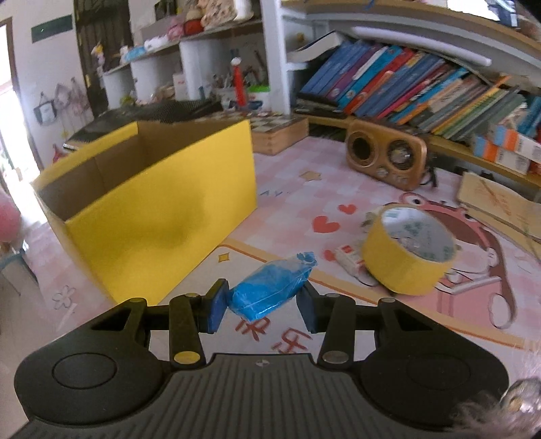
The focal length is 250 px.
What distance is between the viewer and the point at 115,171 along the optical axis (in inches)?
14.37

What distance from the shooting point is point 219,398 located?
0.144ft

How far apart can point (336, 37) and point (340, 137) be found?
0.245m

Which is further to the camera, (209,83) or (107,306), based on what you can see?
(209,83)

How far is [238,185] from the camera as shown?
284 mm

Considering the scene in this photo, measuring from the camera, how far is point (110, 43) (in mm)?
1233

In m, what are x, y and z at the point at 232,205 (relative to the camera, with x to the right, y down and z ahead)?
(-0.032, -0.022, 0.286)

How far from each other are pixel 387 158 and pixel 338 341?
0.346 m

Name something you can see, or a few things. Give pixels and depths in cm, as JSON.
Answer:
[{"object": "blue wrapped packet", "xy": [271, 290], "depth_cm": 11.3}, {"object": "open yellow cardboard box", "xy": [162, 216], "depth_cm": 20.1}, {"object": "wooden radio", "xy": [385, 157], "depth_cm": 33.6}, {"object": "pink patterned tablecloth", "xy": [304, 189], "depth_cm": 36.2}]

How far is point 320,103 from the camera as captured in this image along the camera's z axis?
0.543 m

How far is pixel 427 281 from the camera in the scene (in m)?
0.181

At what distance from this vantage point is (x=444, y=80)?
35.8 centimetres

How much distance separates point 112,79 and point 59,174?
50.06 inches

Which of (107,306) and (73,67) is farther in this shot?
(73,67)

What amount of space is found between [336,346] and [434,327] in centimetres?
3.6

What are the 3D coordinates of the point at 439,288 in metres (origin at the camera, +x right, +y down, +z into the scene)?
(0.177, 0.063, 0.199)

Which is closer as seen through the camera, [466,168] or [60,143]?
[466,168]

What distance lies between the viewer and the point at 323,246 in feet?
0.872
